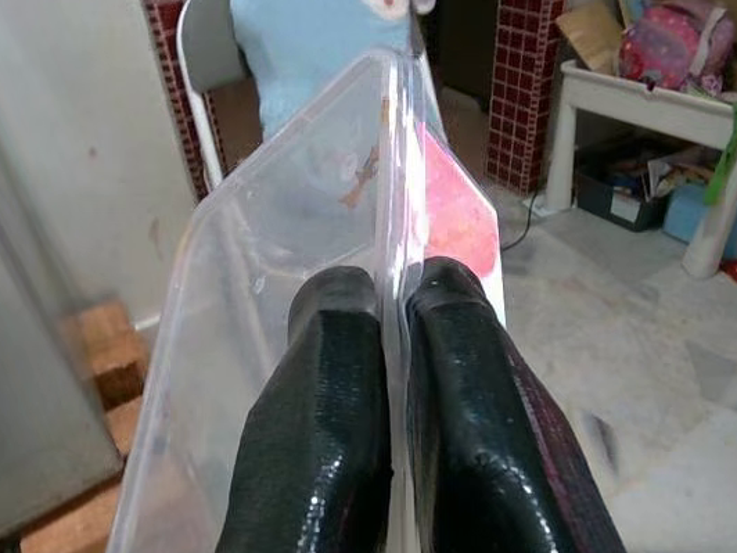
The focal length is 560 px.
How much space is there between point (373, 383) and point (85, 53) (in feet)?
3.219

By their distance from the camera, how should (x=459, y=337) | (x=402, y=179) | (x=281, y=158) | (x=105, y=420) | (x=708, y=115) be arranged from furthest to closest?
1. (x=708, y=115)
2. (x=105, y=420)
3. (x=281, y=158)
4. (x=402, y=179)
5. (x=459, y=337)

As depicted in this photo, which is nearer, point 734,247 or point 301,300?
point 301,300

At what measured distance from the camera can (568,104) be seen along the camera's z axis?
137.2cm

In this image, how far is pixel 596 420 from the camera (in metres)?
1.013

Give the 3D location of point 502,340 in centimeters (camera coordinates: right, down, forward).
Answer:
(1.7, 0.8, 7.2)

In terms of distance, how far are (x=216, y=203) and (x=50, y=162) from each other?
2.873 feet

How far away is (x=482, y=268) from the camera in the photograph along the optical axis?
13.5 centimetres

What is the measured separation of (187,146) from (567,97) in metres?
0.918

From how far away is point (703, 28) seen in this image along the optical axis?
1.136 m

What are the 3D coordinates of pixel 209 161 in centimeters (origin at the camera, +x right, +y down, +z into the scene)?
(-25.6, -18.4, 88.2)

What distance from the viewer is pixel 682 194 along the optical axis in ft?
4.338

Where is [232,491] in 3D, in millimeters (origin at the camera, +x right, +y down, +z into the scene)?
(-15, 23, 61)

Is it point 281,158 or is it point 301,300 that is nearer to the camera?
point 301,300

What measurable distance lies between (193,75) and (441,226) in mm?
848

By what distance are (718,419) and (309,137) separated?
1.081 metres

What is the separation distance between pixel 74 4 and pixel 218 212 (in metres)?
0.860

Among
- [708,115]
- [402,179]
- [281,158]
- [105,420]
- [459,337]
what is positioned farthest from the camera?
[708,115]

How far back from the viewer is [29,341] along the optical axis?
1.983ft

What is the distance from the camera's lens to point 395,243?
0.099 m

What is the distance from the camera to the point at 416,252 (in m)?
0.100

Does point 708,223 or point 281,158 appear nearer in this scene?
point 281,158

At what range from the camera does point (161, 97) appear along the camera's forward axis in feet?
3.091
